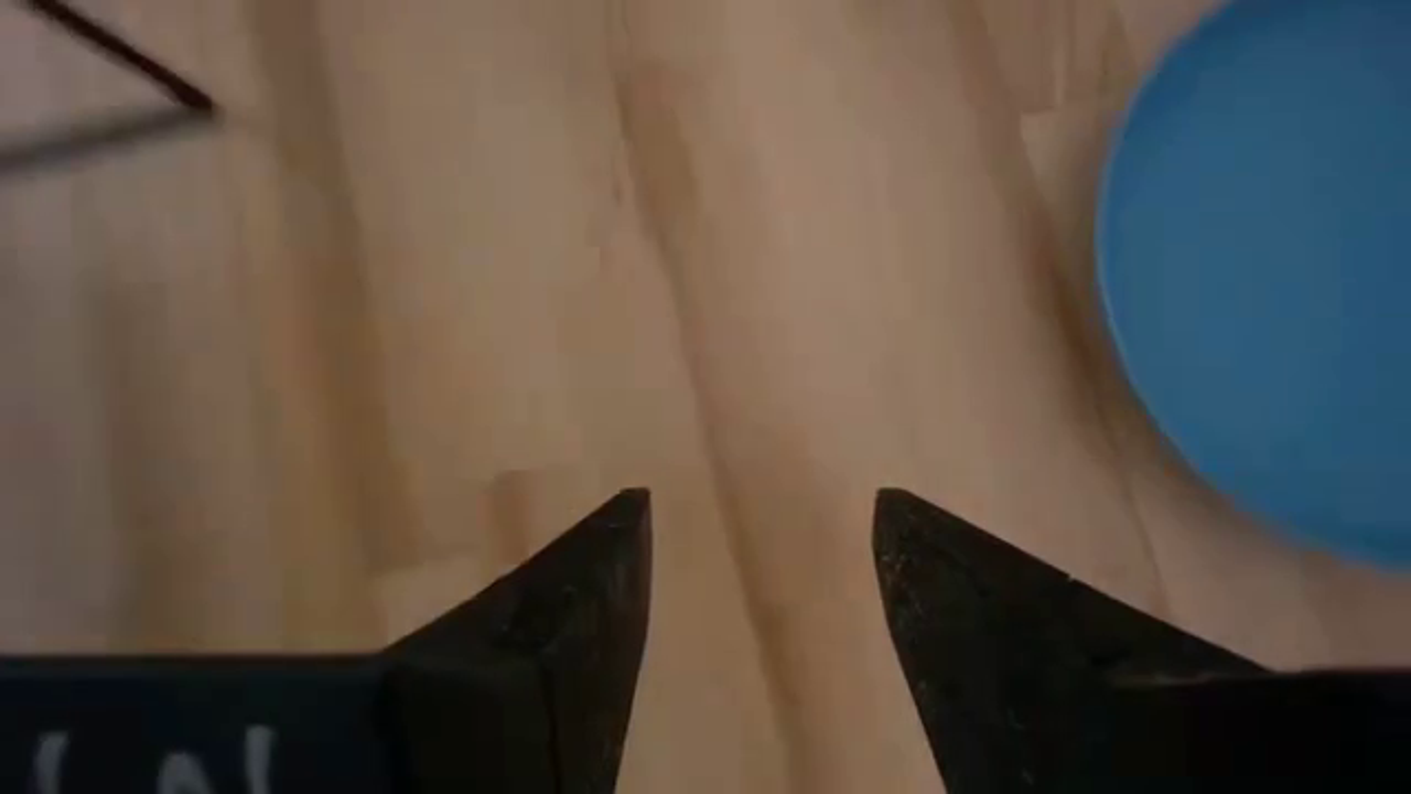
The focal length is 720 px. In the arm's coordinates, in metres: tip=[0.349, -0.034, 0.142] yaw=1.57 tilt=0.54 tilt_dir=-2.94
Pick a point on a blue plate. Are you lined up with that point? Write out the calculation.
Blue plate: at (1279, 287)
Where the gripper would land: (791, 530)
Offset right in the picture ≈ 0.167 m
Offset up in the picture ≈ 0.080 m
Picture right, in the arm's axes = (cos(yaw), sin(yaw)) = (cos(1.57), sin(1.57)) = (0.001, 1.000)
Picture up, in the arm's axes = (-sin(yaw), cos(yaw)) = (-1.000, 0.001)
Move = offset right × picture right + offset up × picture up = 0.167 × (0.001, 1.000) + 0.080 × (-1.000, 0.001) = (-0.080, 0.167) m
New position = tip + move = (0.349, -0.034) + (-0.080, 0.167) = (0.269, 0.133) m
Distance to move = √((-0.080)² + 0.167²) = 0.185 m
Lined up (within 0.02 m)? 0.185 ≥ 0.02, so no
